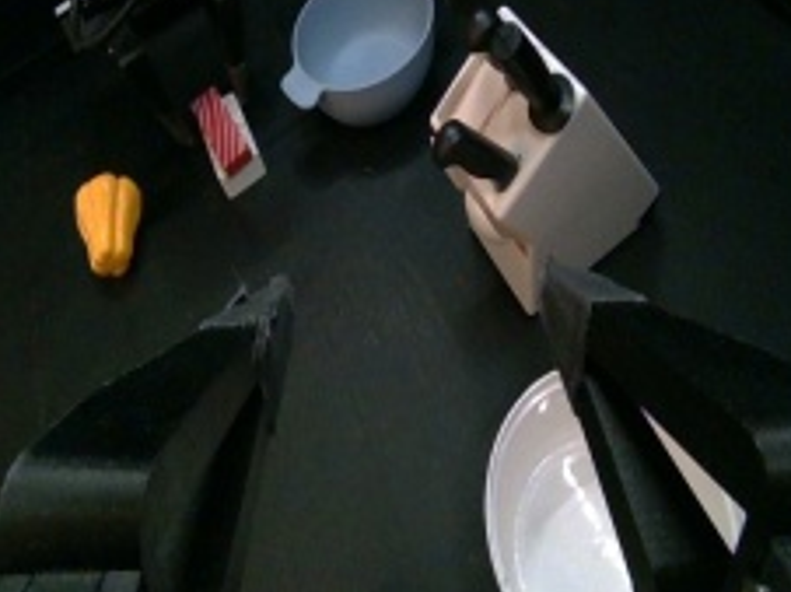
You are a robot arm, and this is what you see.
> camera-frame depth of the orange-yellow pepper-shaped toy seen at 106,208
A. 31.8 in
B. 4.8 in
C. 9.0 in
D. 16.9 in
D.
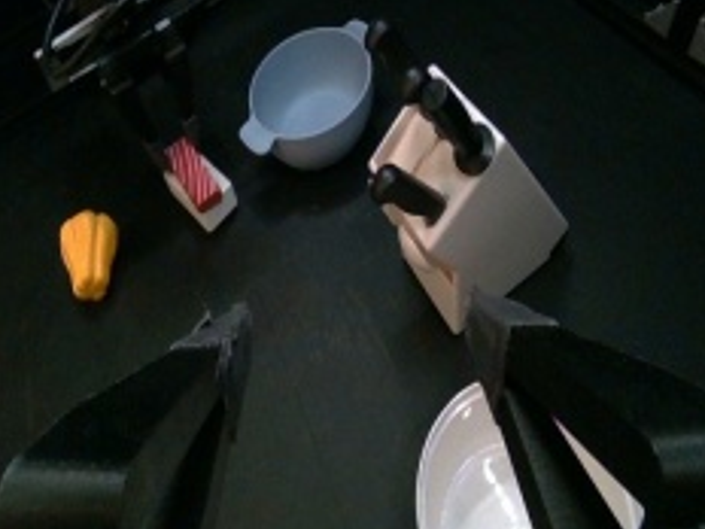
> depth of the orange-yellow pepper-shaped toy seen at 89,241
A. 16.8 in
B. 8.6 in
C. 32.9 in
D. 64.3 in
A.
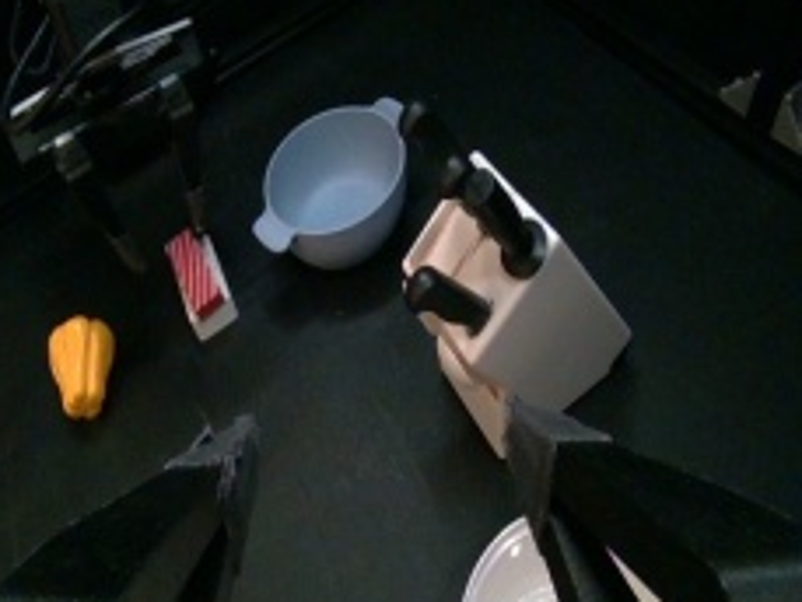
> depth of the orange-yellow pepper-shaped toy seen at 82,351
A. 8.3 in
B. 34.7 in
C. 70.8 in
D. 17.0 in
D.
